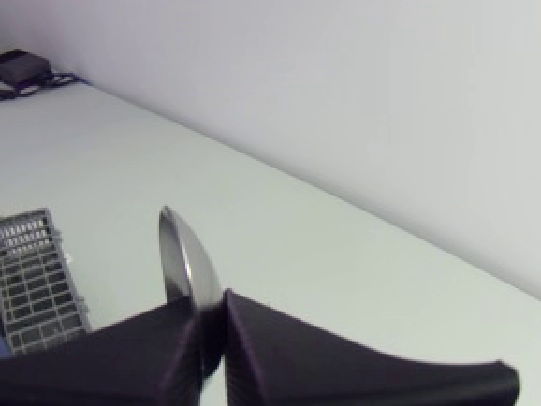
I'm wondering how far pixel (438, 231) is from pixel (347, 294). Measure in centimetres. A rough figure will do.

20

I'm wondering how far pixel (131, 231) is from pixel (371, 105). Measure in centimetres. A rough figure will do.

39

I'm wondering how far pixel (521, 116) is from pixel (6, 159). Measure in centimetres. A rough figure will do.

88

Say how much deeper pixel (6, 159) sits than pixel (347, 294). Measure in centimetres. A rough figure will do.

19

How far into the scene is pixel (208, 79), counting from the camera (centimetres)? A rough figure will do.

77

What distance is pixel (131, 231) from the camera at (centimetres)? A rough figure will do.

59

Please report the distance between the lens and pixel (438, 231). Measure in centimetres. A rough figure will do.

62

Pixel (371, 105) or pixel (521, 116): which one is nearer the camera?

pixel (521, 116)

